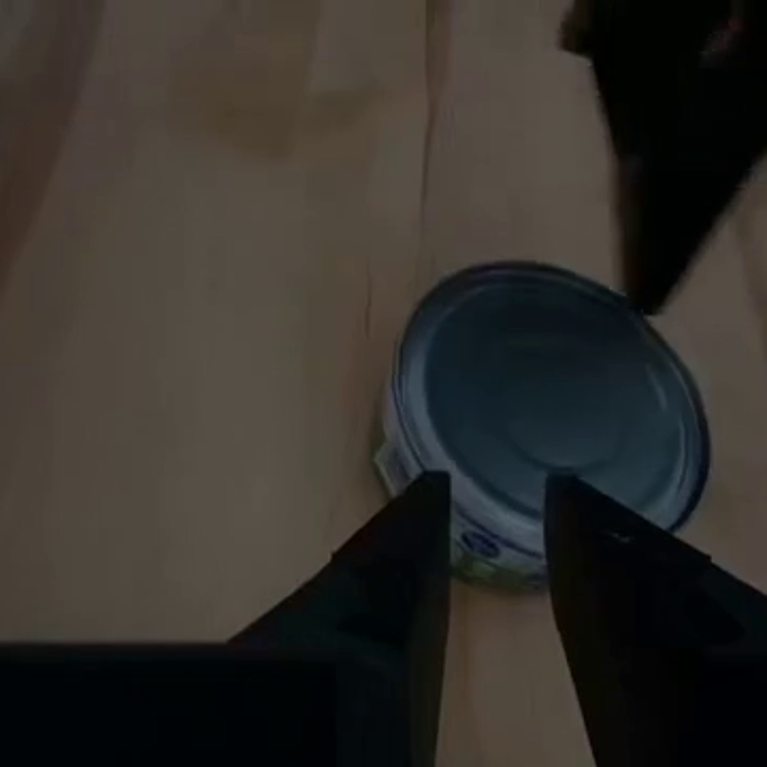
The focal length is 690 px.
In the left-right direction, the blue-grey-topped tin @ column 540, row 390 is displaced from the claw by 1.4 cm to the right.
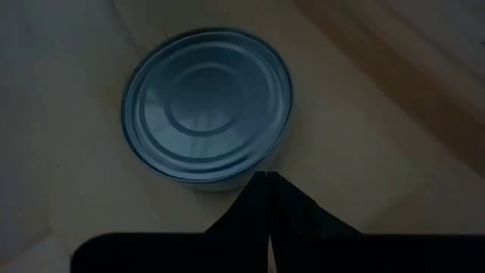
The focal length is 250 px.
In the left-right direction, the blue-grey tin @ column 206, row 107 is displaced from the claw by 2.9 cm to the left.
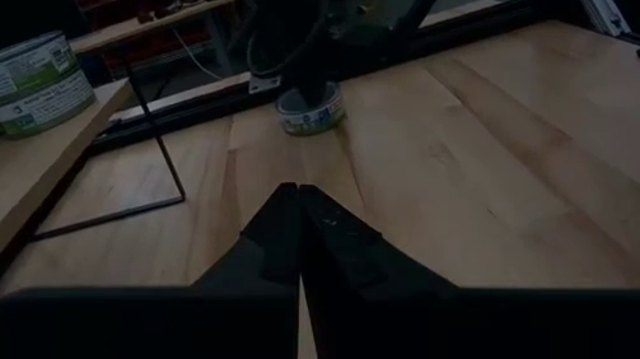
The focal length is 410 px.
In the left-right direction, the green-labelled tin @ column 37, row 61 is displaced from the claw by 19.1 cm to the left.
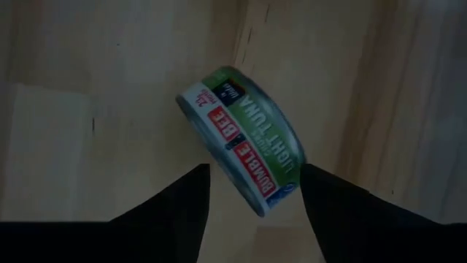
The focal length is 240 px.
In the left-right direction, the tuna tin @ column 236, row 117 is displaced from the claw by 1.0 cm to the left.
